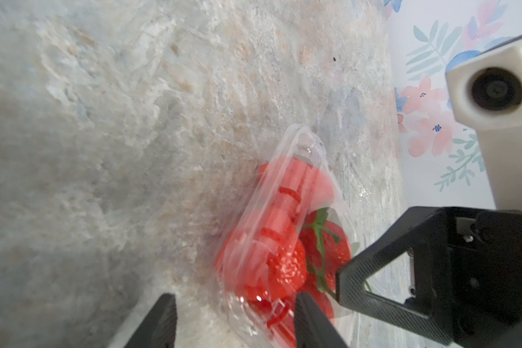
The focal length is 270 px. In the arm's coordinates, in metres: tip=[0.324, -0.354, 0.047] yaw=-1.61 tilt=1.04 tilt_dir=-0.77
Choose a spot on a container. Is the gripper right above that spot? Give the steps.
Container: at (292, 242)
Spot straight below the gripper: (181, 287)
Gap right in the image ≈ 0.033 m
Gap up in the image ≈ 0.016 m
Image right, in the arm's axes = (cos(yaw), sin(yaw)) = (cos(-1.61), sin(-1.61)) = (-0.039, -0.999)
Image up, in the arm's axes = (-sin(yaw), cos(yaw)) = (0.999, -0.039)
Move = gap right * image right + gap up * image up = 0.033 * (-0.039, -0.999) + 0.016 * (0.999, -0.039) = (0.015, -0.034) m
Target = tip + move = (0.324, -0.354) + (0.015, -0.034) = (0.339, -0.388) m
Distance to move = sqrt(0.015^2 + (-0.034)^2) = 0.037 m
Lined up (within 0.02 m)? 0.037 >= 0.02, so no
